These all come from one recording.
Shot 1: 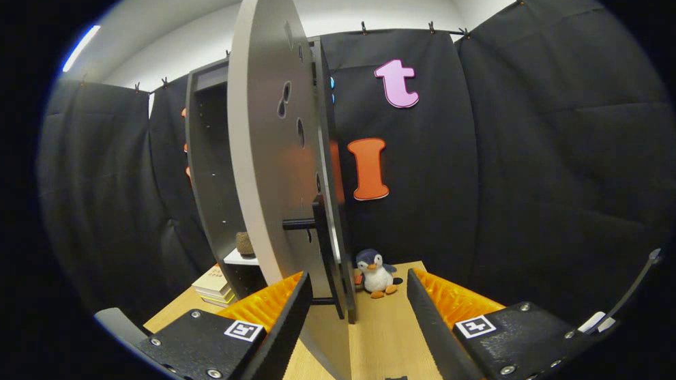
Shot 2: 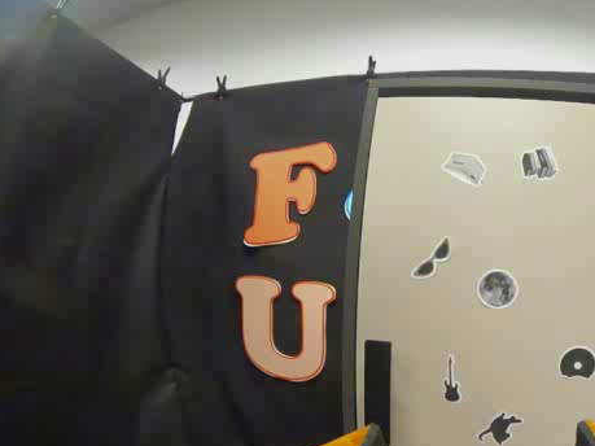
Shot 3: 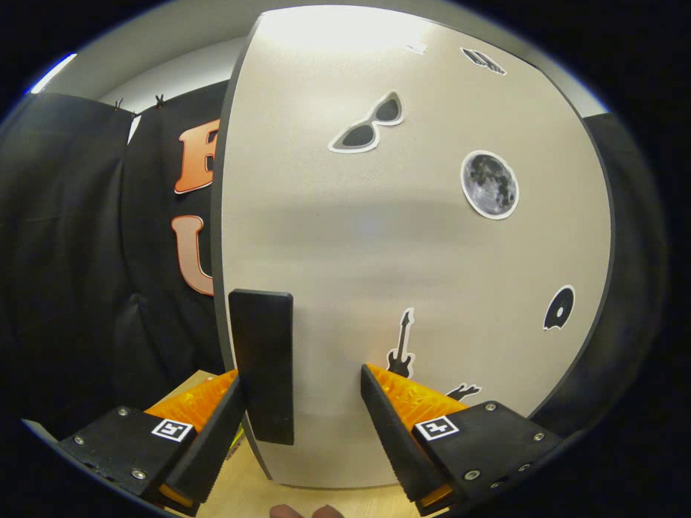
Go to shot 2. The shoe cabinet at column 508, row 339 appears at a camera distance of 38.8 cm.
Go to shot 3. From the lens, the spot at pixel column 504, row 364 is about 14.0 cm away.
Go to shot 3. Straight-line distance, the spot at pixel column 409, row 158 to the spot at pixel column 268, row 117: 8.6 cm.
